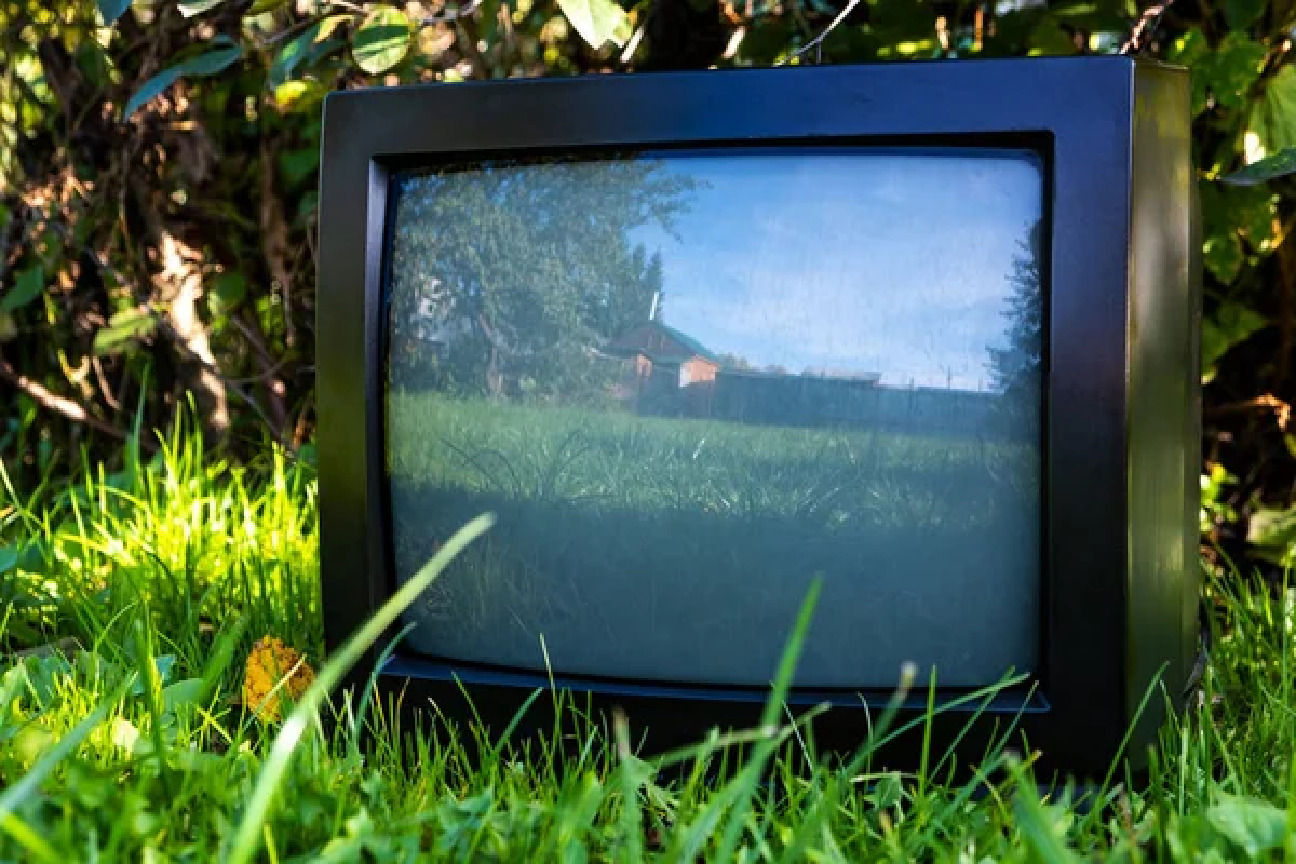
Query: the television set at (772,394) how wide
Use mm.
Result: 538 mm
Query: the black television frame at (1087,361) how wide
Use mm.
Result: 532 mm
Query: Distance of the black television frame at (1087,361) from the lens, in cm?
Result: 135.3 cm
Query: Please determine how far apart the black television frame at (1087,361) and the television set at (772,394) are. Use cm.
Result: 19.0 cm
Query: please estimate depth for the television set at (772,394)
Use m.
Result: 1.401 m
